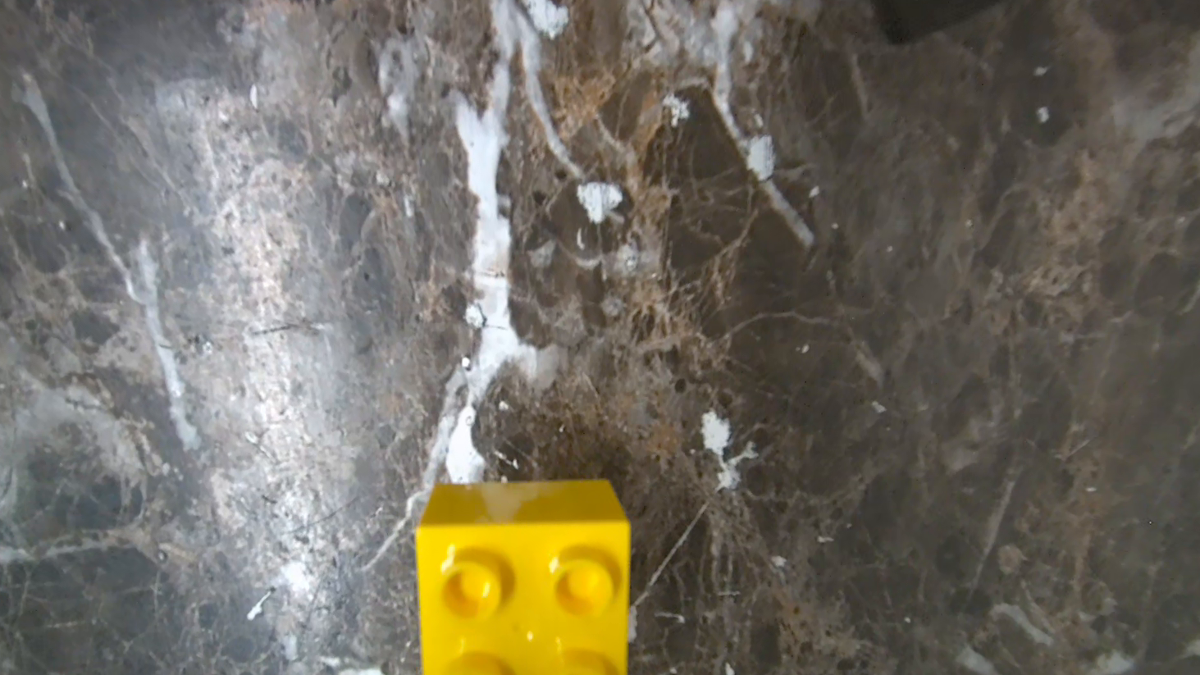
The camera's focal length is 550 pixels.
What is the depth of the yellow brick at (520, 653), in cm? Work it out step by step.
Actual span ≈ 3.1 cm
Edges: (423, 657), (626, 650)
Apparent span = sqrt((626 - 423)^2 + (657 - 650)^2) = 203 px
Distance = focal length * actual span / apparent span = 550 * 3.1 / 203 = 8.4 cm
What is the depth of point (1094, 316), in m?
0.145
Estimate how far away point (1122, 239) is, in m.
0.141
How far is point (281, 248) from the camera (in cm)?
13.0
